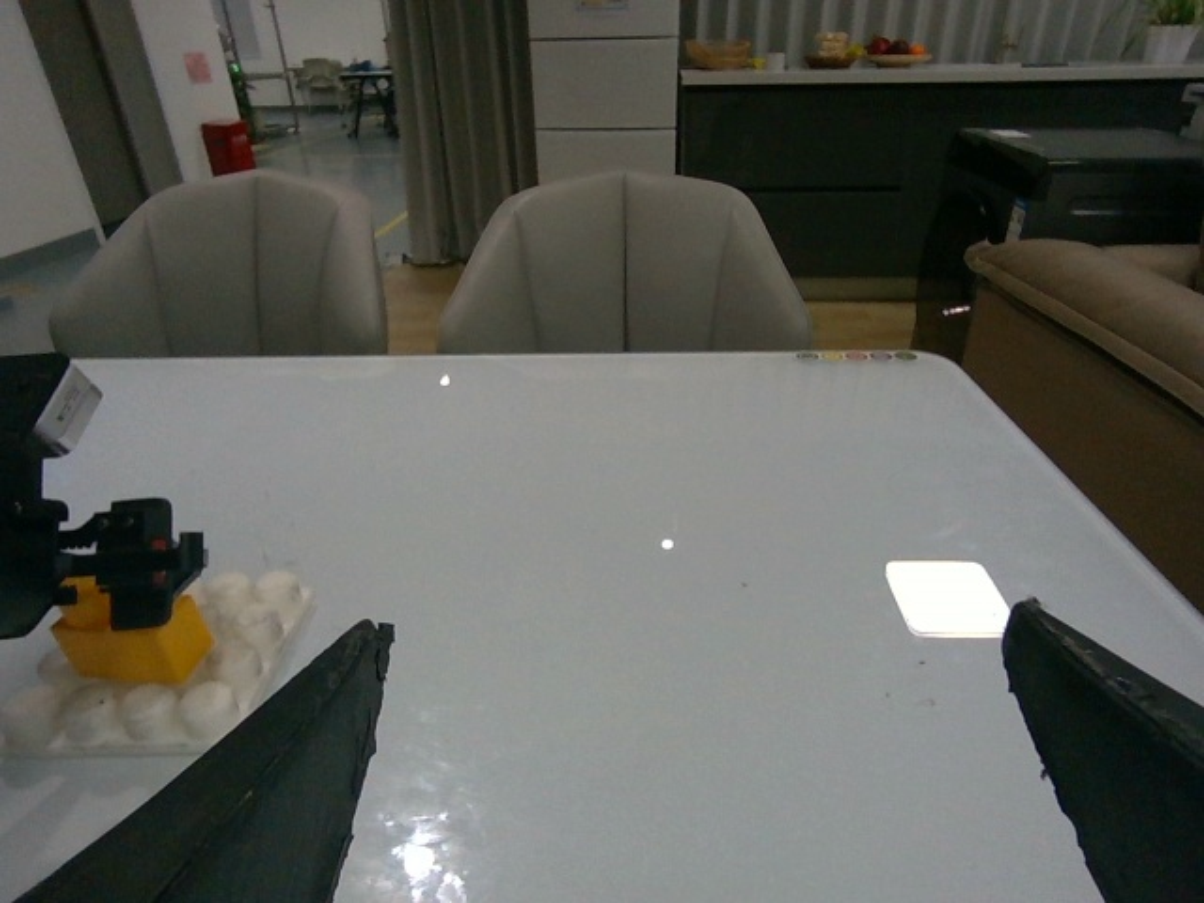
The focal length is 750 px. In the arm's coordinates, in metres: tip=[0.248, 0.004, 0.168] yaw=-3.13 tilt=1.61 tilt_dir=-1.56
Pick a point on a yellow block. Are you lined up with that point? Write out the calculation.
Yellow block: pixel (164, 653)
Going straight down, the gripper lands: below the picture
Error right in the picture ~ -0.246 m
Error up in the picture ~ 0.218 m
Picture right, in the arm's axes = (cos(yaw), sin(yaw)) = (cos(-3.13), sin(-3.13)) = (-1.000, -0.012)
Picture up, in the arm's axes = (-sin(yaw), cos(yaw)) = (0.012, -1.000)
Move = error right * picture right + error up * picture up = -0.246 * (-1.000, -0.012) + 0.218 * (0.012, -1.000) = (0.249, -0.215) m
New position = tip + move = (0.248, 0.004) + (0.249, -0.215) = (0.497, -0.211) m
Distance to move = sqrt(0.249**2 + (-0.215)**2) = 0.329 m
Lined up (within 0.02 m)? 0.329 >= 0.02, so no
